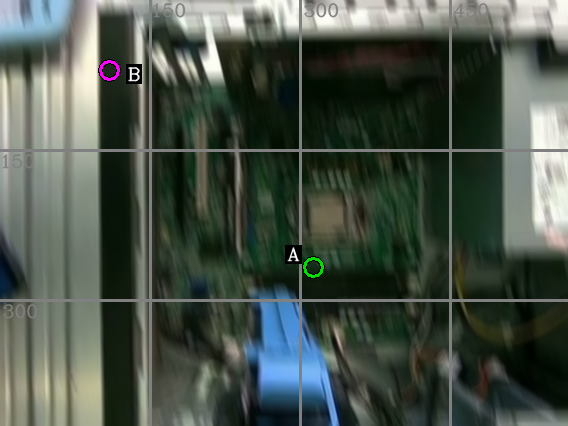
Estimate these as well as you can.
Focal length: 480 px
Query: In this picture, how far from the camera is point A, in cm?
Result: 44.9
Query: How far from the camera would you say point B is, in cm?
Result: 28.7
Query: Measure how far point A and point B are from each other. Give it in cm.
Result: 25.3
